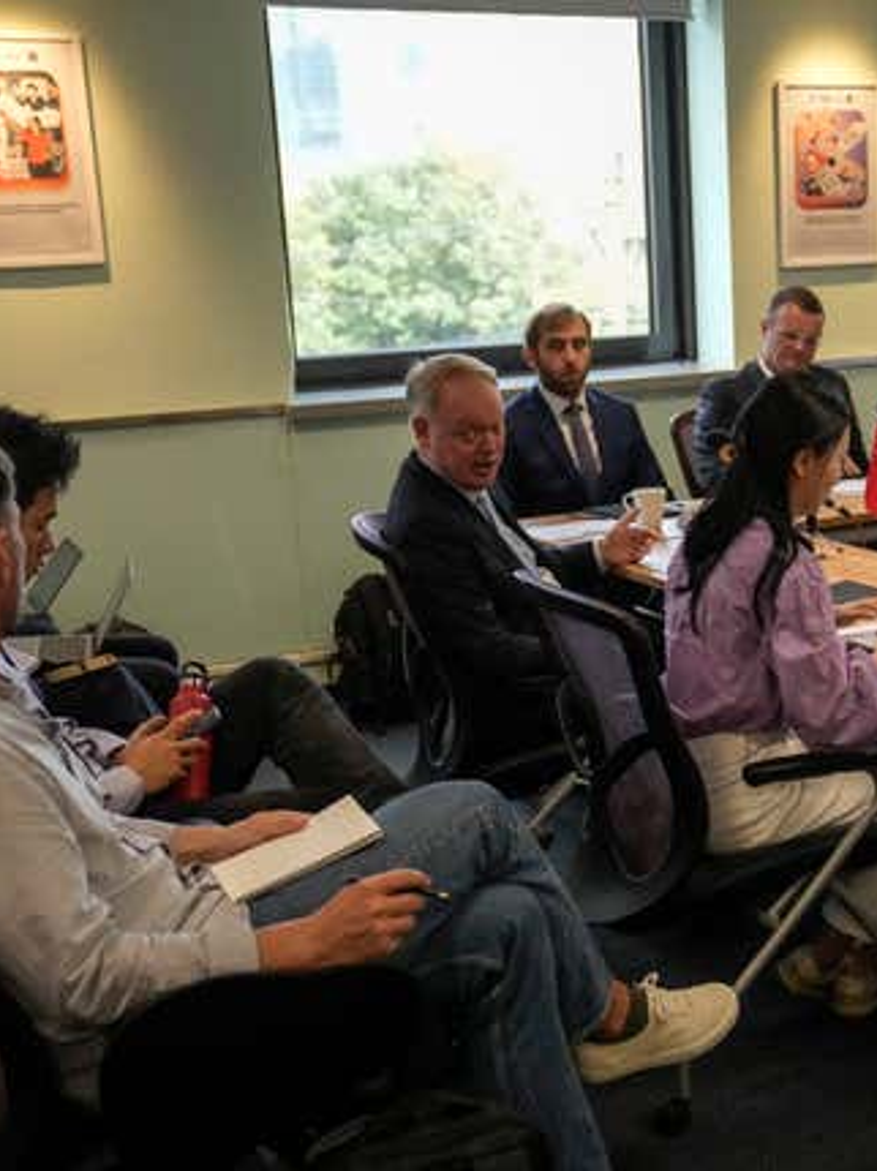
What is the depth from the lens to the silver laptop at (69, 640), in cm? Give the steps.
Edges: (20, 655), (140, 573)
True size parallel to the image plane ≈ 27.3 cm
Apparent size = sqrt((140 - 20)^2 + (655 - 573)^2) = 145 px
Focal length ≈ 1460 px
Distance from the camera = focal length * true size / apparent size = 1460 * 27.3 / 145 = 274.9 cm
